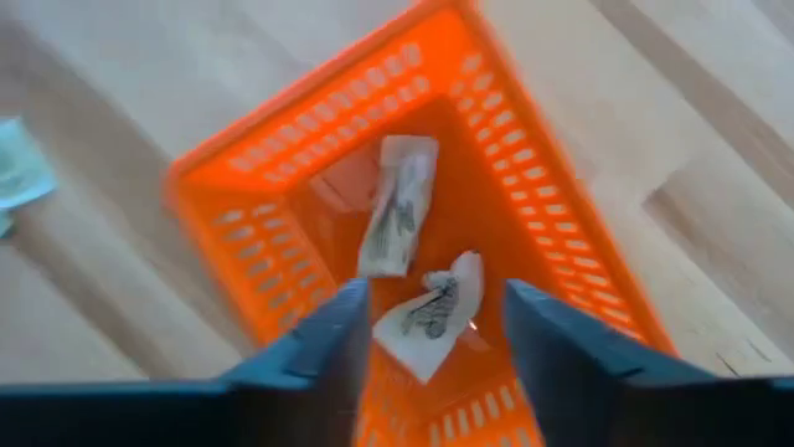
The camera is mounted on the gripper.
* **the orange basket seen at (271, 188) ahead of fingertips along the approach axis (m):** 0.069
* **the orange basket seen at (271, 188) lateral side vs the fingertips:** left
